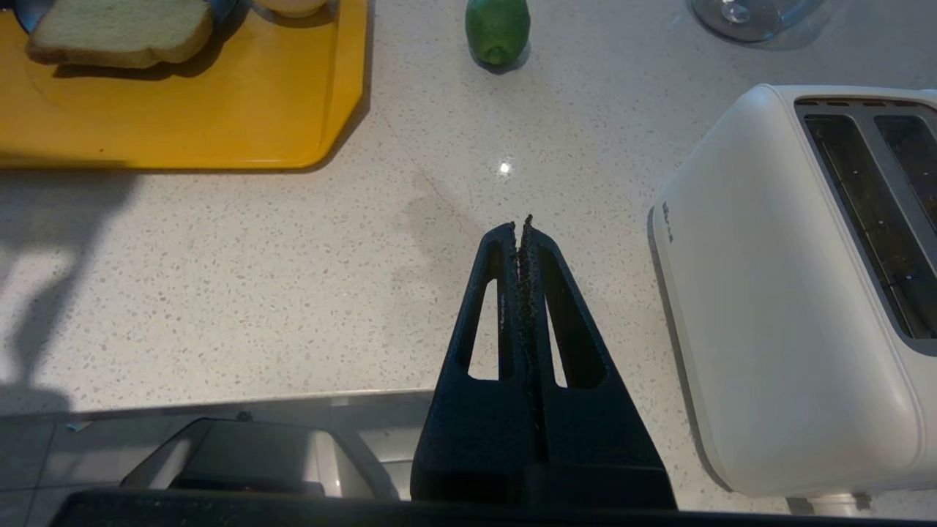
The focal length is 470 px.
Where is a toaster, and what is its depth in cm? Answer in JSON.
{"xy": [797, 293], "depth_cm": 23.4}
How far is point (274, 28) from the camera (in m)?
0.472
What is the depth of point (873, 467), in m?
0.197
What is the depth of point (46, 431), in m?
0.306
